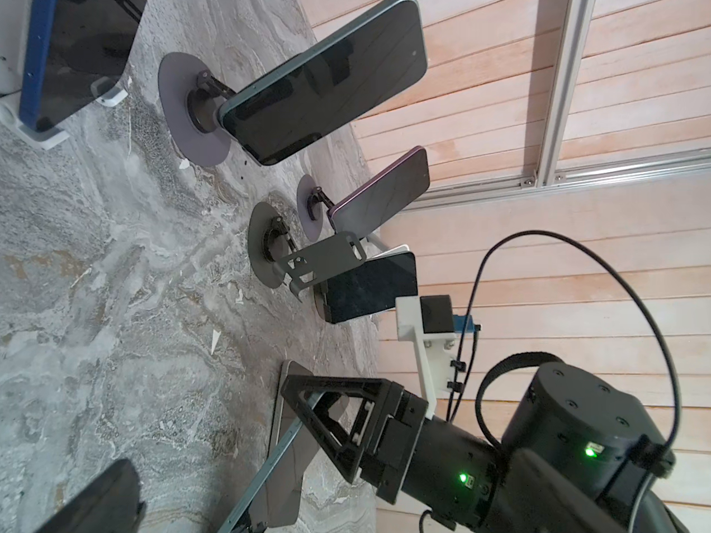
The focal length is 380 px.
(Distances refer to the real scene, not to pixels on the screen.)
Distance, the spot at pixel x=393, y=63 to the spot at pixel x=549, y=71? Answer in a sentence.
The direct distance between the spot at pixel x=393, y=63 and the spot at pixel x=549, y=71 works out to 55.6cm.
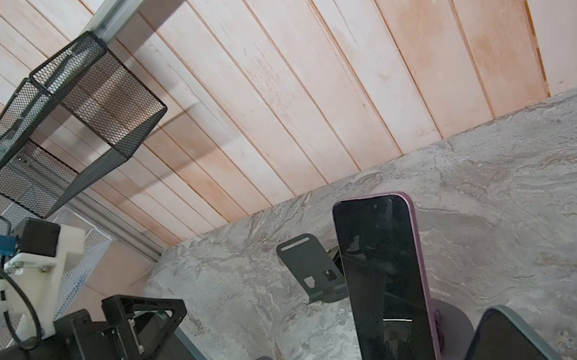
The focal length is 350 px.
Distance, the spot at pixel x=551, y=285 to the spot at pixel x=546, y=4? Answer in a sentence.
The direct distance between the spot at pixel x=551, y=285 and the spot at pixel x=546, y=4 works out to 28.1cm.
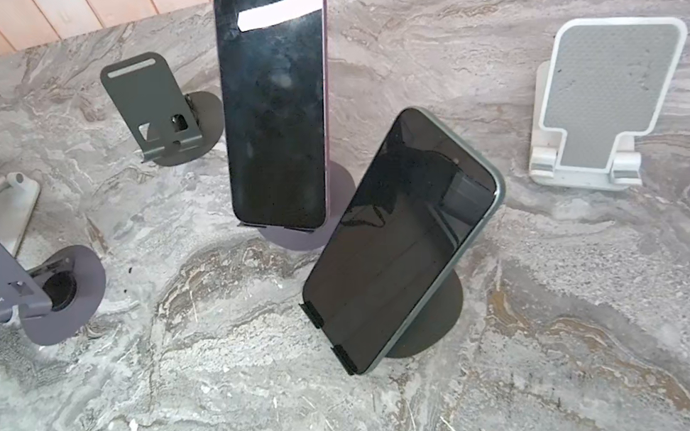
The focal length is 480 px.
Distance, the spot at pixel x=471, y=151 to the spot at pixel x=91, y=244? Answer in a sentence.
The direct distance between the spot at pixel x=471, y=151 and the spot at pixel x=91, y=244 works out to 34.3cm.
